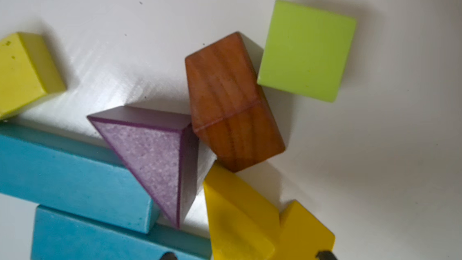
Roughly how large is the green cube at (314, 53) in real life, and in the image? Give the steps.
Real size ≈ 3.1 cm
Endpoints: (266, 41), (346, 61)
Size in the image = √((346 - 266)² + (61 - 41)²) = 82 px
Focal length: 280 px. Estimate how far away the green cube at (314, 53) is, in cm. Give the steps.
Distance = focal length × real size / size in the image = 280 × 3.1 / 82 = 10.6 cm
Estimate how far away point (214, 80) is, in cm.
11.4
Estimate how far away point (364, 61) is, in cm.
13.0
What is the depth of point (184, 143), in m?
0.116
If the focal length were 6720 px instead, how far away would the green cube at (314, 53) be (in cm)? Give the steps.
Distance = focal length × real size / size in the image = 6720 × 3.1 / 82 = 254.0 cm
